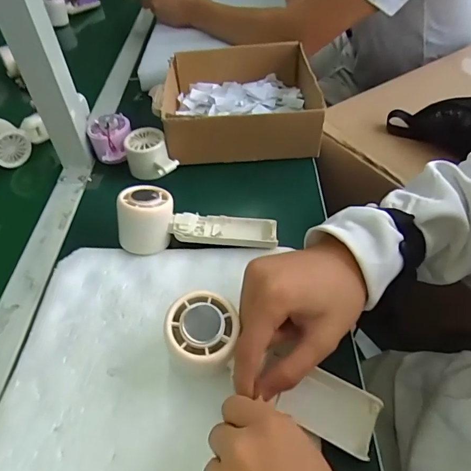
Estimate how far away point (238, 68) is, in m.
0.540
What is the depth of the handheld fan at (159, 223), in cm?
43.4
